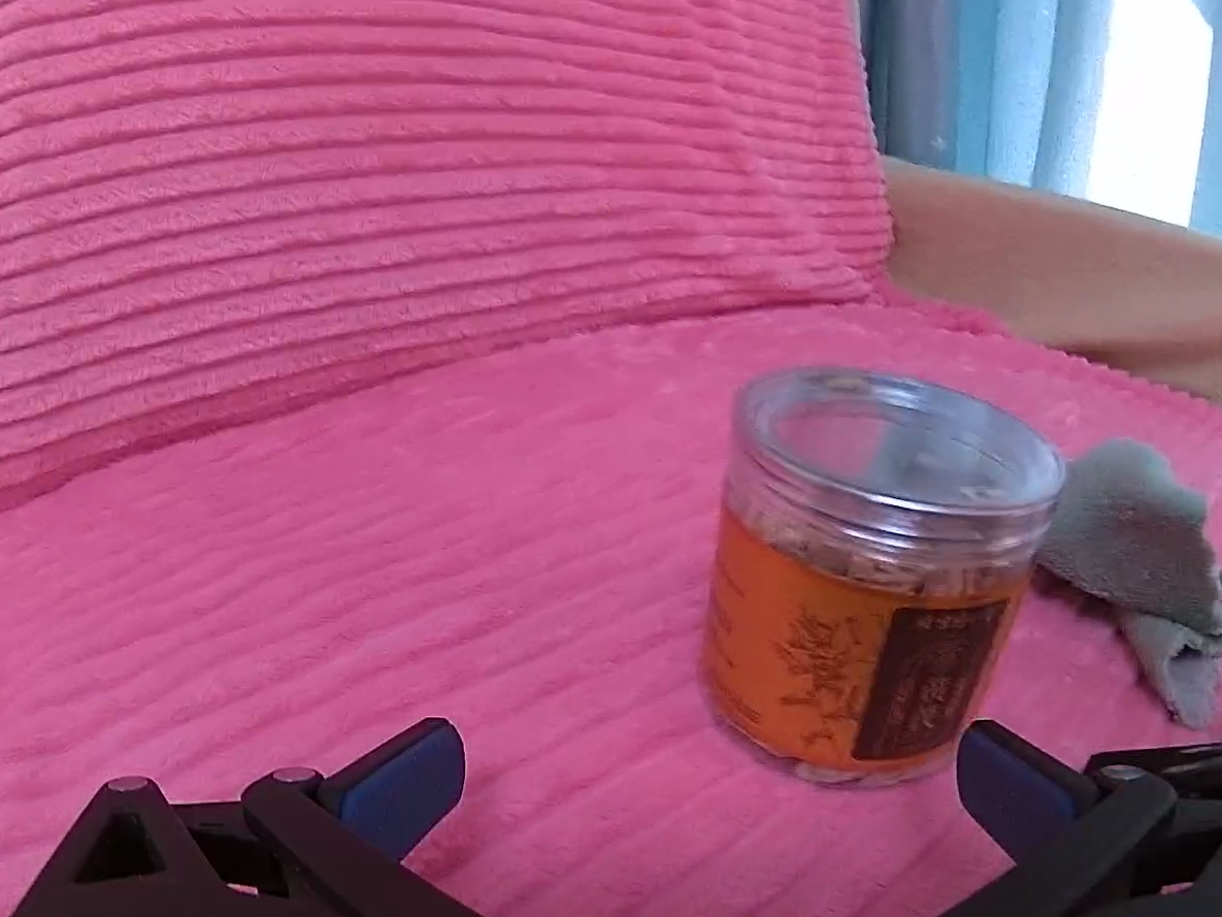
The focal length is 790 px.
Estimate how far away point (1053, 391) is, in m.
0.539
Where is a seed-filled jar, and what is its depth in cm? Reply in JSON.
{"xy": [886, 510], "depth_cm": 17.0}
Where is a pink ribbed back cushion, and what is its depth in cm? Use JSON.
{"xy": [250, 146], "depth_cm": 30.9}
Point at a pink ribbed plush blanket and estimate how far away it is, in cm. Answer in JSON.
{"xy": [348, 249], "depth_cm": 37.4}
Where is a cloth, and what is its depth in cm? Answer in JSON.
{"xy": [1126, 532], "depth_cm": 25.1}
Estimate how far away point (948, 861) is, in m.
0.184
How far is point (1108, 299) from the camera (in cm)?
62.3
